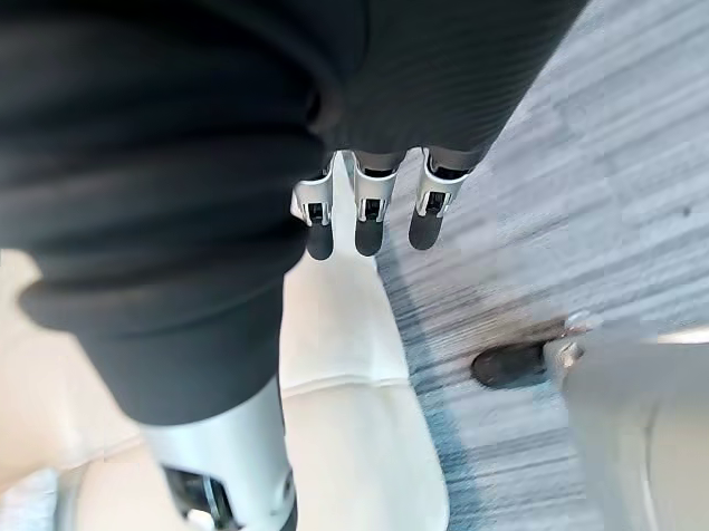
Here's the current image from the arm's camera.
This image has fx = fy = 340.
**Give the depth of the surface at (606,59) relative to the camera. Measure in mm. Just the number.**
578

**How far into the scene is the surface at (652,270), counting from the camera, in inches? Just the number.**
19.4

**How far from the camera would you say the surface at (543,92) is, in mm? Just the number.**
613

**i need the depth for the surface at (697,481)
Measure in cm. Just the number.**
18.0

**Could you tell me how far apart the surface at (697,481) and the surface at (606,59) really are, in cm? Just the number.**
65.0

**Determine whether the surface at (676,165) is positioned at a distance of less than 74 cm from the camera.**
Yep.

